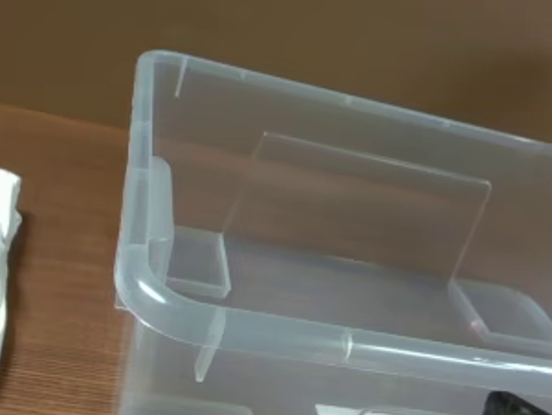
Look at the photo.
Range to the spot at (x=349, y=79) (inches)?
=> The camera is 24.5 inches from the spot at (x=349, y=79).
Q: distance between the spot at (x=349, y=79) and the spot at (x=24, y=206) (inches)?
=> Around 13.7 inches.
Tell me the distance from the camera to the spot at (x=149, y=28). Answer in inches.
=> Roughly 22.0 inches from the viewpoint.
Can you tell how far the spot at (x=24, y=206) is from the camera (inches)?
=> 17.0 inches, roughly.
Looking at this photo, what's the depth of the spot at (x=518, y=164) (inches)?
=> Roughly 19.5 inches from the viewpoint.
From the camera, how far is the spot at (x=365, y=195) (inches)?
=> About 19.2 inches.
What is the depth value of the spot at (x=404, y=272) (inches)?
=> 20.7 inches, roughly.
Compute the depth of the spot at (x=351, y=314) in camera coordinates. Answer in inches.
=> It's roughly 17.7 inches from the lens.
